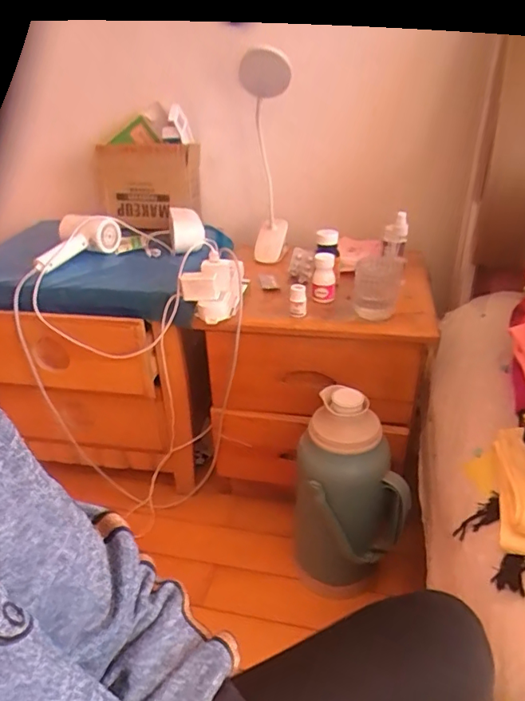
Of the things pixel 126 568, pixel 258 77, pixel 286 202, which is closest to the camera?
pixel 126 568

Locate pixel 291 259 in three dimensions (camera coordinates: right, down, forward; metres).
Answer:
(0.060, -0.187, 1.069)

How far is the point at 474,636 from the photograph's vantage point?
0.418 metres

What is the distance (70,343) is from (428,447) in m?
0.647

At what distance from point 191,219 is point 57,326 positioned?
327mm

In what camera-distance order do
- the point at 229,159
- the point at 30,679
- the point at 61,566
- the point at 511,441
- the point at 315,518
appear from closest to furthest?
the point at 30,679, the point at 61,566, the point at 511,441, the point at 315,518, the point at 229,159

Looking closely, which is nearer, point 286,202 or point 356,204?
point 356,204

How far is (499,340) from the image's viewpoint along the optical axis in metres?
0.835

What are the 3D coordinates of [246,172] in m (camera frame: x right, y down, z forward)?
(-0.034, -0.369, 1.085)

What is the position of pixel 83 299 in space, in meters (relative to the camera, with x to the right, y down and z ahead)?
(-0.328, -0.094, 0.954)

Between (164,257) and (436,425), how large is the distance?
60.3 centimetres

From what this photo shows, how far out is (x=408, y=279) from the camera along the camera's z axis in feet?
3.513

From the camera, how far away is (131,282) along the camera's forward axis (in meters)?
0.964

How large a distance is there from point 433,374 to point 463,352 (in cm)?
7.5

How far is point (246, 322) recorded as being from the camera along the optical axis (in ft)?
2.969

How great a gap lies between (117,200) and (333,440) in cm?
75.8

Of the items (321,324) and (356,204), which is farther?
(356,204)

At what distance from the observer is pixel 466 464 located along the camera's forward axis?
703 mm

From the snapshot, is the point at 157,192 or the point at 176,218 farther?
the point at 157,192

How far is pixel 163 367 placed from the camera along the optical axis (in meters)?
0.983

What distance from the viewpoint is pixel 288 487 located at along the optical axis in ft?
3.501

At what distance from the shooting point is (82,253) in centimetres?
104.0

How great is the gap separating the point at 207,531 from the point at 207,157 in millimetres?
803
